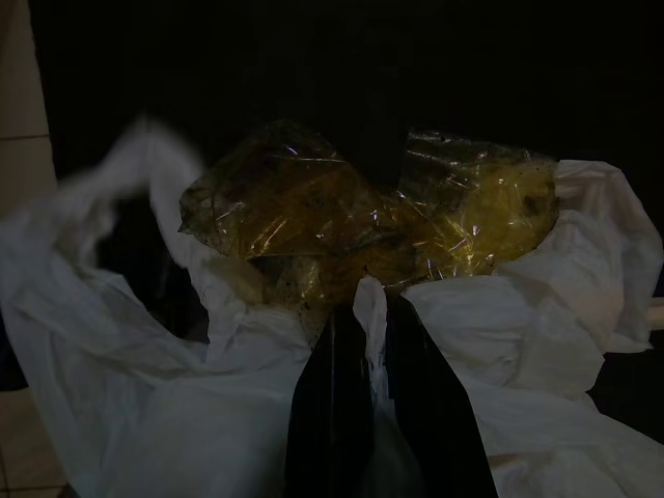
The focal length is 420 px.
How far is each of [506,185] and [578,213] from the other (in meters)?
0.023

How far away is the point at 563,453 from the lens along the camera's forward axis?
99 millimetres

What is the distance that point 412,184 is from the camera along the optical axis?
12.8 cm

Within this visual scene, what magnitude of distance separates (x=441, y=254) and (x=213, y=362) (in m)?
0.070

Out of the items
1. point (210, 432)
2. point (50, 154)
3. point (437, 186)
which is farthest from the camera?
point (50, 154)

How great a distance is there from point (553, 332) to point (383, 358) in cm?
5.6

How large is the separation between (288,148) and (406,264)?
4.5 cm

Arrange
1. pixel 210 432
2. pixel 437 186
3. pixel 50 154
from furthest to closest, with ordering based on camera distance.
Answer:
pixel 50 154
pixel 437 186
pixel 210 432

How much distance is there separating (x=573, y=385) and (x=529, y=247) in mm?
39

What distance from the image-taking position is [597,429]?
0.106m

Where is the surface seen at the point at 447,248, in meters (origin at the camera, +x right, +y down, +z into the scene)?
(0.033, 0.001, 0.122)

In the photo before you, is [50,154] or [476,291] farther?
[50,154]

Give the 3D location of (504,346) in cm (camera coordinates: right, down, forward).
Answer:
(4.5, 2.7, 11.0)

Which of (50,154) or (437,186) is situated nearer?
(437,186)

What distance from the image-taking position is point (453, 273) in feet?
0.403

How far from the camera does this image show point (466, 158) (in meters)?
0.129

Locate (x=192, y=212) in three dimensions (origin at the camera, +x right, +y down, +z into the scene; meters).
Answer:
(-0.038, -0.009, 0.115)

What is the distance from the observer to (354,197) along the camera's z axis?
113mm

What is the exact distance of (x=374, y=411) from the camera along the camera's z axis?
0.258 feet

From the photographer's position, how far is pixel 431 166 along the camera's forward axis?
129 millimetres

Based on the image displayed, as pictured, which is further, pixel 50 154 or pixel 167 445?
pixel 50 154

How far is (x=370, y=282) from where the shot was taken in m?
0.094

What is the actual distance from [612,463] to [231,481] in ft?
0.291
